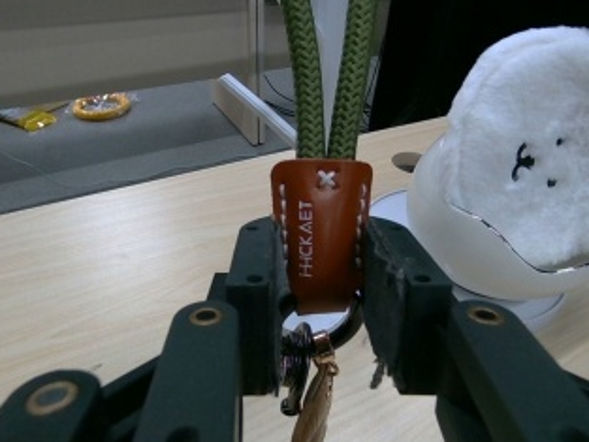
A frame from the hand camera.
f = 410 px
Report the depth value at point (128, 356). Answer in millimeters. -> 261 mm.
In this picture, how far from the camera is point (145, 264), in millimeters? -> 328 mm.
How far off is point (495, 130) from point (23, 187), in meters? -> 1.728 m.
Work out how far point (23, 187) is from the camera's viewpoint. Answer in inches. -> 60.2 in.
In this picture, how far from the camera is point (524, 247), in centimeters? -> 26.4 cm.
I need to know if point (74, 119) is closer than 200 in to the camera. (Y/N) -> Y.
